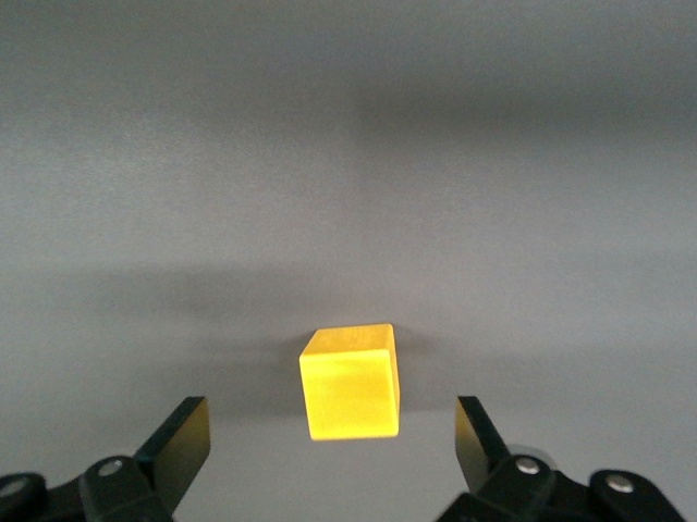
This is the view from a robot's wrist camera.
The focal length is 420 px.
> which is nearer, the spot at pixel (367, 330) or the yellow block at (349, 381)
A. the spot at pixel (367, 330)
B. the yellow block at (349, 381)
B. the yellow block at (349, 381)
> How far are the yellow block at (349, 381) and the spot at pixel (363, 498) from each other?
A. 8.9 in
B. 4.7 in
B. 4.7 in
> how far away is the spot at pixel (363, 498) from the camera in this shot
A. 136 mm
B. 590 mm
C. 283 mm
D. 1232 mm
C. 283 mm
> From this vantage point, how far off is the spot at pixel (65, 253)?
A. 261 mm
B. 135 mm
A. 261 mm
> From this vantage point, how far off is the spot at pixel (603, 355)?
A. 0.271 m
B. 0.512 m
A. 0.271 m
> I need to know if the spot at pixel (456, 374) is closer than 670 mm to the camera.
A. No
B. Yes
B. Yes
